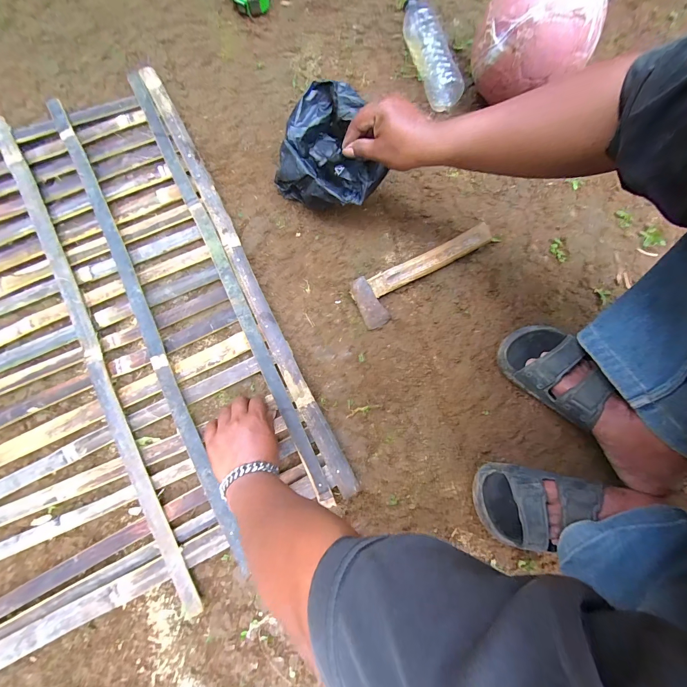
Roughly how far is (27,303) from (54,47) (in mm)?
568

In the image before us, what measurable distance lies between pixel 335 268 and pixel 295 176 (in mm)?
164

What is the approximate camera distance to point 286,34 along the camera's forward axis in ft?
2.128

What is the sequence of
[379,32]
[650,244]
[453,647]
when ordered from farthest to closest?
[379,32] > [650,244] > [453,647]

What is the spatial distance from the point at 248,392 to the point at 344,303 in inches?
8.80

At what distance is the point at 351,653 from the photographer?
0.498ft

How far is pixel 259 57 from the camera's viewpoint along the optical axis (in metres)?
0.645

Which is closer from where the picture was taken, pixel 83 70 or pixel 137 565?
pixel 137 565

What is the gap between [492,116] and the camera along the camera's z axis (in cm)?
36.7

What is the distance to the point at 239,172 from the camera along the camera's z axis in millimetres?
596

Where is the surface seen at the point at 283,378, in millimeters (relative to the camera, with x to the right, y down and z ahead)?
(-97, 57, 499)

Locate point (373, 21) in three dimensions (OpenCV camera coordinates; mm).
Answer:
(64, -693, 661)

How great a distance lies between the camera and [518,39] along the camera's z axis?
475mm

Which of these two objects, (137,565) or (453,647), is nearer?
(453,647)

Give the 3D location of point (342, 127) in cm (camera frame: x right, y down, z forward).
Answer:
(-0.2, -37.3, 53.1)

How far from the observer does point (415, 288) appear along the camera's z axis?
55.5cm

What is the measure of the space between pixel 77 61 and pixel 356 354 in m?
0.841

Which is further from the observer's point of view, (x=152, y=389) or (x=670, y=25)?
(x=670, y=25)

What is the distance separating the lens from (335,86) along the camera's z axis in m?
0.496

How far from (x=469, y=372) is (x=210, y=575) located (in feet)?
1.710

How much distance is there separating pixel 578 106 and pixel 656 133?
0.090 meters

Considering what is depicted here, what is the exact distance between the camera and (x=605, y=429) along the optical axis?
0.450 metres

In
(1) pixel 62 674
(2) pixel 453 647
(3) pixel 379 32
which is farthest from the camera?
(3) pixel 379 32
